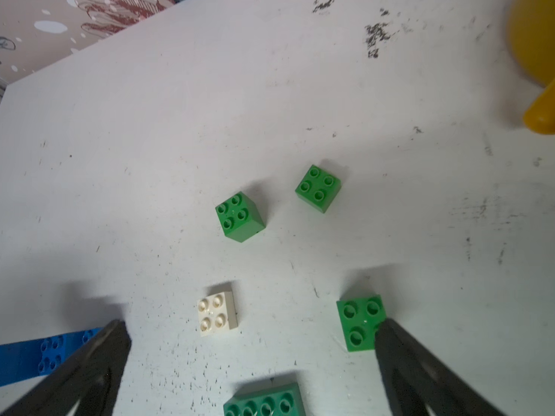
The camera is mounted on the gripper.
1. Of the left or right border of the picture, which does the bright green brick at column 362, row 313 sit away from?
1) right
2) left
2
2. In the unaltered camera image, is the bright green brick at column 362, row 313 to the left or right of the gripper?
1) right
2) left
1
